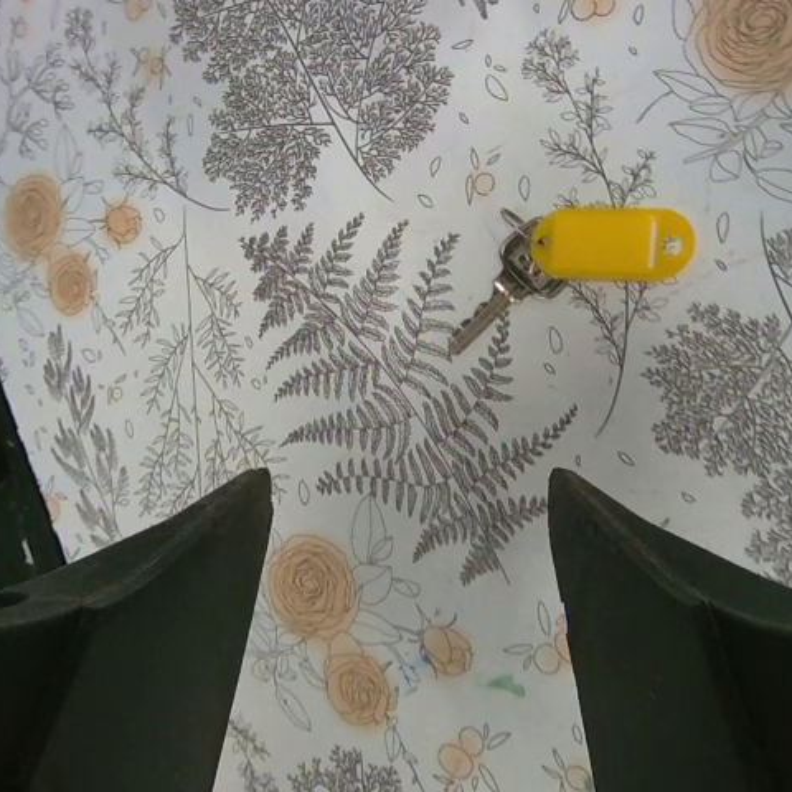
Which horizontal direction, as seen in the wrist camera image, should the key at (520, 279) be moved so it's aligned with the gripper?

Left.

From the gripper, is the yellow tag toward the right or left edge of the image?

Right.

